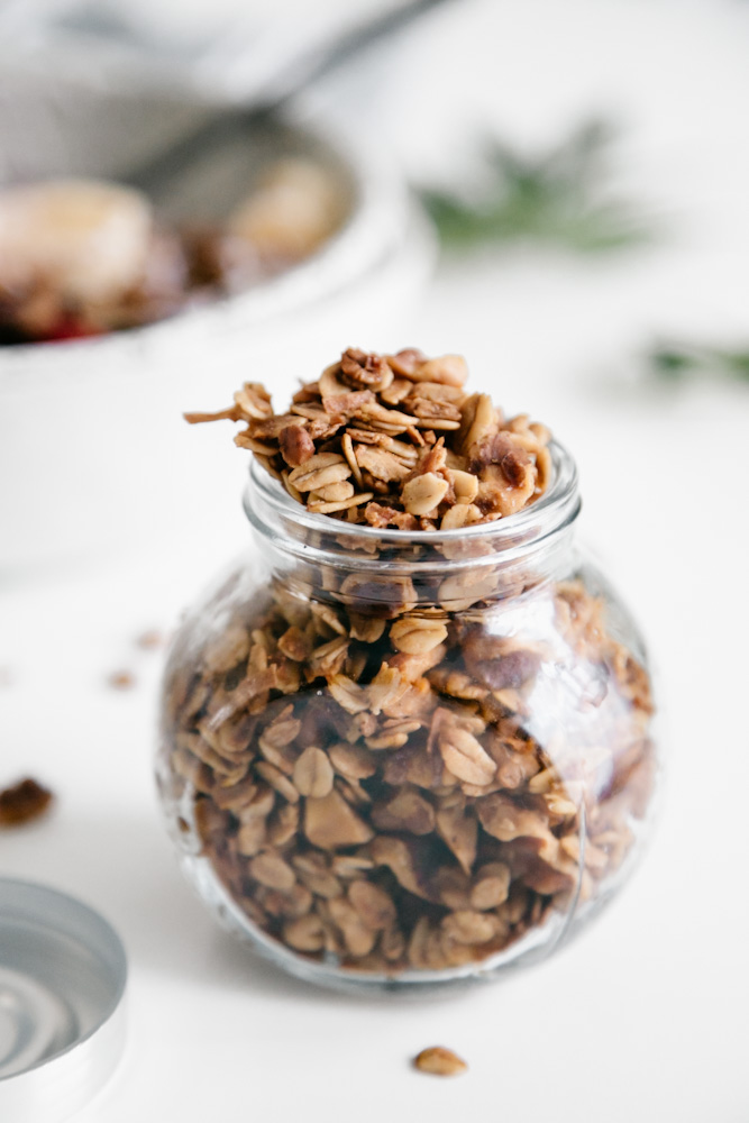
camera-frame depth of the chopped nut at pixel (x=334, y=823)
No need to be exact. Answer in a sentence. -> The camera is separated from the chopped nut at pixel (x=334, y=823) by 23 centimeters.
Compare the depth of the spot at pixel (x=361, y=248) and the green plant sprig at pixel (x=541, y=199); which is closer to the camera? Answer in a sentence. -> Of the spot at pixel (x=361, y=248) and the green plant sprig at pixel (x=541, y=199), the camera is closer to the spot at pixel (x=361, y=248).
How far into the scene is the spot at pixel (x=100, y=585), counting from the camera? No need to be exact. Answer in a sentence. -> From where the picture was taken, the spot at pixel (x=100, y=585) is about 37 centimeters away.
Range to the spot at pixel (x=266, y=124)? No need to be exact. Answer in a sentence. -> From the lens, the spot at pixel (x=266, y=124) is about 48 centimeters away.
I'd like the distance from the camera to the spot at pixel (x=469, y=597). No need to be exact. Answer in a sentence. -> Relative to the camera, the spot at pixel (x=469, y=597) sits at a depth of 23 centimeters.
